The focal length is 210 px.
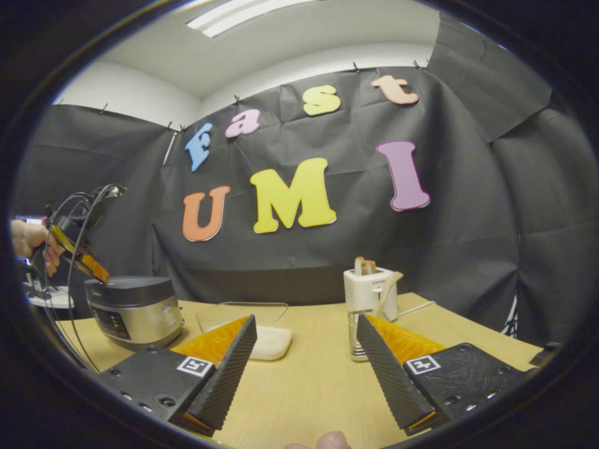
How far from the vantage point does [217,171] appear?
1.016 m

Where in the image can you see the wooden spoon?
(389, 293)

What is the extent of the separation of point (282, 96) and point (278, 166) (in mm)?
565

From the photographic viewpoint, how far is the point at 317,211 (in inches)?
30.44

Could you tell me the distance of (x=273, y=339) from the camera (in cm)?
39.5

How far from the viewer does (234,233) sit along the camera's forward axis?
886 mm

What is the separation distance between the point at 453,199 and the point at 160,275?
156.0cm

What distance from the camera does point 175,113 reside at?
5.203ft

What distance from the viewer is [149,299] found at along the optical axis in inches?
13.47

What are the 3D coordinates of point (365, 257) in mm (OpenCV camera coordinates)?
(240, 129, 703)

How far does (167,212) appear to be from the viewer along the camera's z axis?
3.510 feet

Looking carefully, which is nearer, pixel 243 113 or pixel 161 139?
pixel 243 113

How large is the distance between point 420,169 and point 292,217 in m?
0.546

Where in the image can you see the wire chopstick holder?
[356, 343]

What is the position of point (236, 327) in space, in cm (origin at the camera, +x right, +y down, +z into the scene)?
(-4.4, 8.0, 12.0)

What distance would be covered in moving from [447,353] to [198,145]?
57.12 inches

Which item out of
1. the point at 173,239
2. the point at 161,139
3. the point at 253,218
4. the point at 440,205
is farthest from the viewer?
the point at 161,139

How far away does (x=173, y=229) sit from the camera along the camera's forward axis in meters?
1.013

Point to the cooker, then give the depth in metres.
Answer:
[135, 308], 0.301 metres

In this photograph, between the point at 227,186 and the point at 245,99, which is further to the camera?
the point at 245,99
